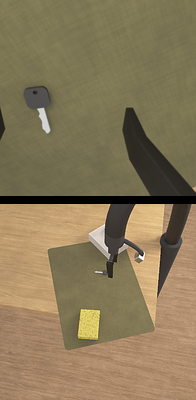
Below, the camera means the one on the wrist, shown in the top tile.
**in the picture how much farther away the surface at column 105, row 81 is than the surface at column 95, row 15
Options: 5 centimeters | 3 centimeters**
3 centimeters

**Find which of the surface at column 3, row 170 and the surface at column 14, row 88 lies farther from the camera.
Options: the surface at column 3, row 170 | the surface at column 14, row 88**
the surface at column 3, row 170

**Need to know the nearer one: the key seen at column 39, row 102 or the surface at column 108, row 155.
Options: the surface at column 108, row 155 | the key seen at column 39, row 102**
the key seen at column 39, row 102

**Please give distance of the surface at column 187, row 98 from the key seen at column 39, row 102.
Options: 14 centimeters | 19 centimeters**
14 centimeters

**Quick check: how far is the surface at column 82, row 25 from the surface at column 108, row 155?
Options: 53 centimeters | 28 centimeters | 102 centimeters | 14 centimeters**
14 centimeters

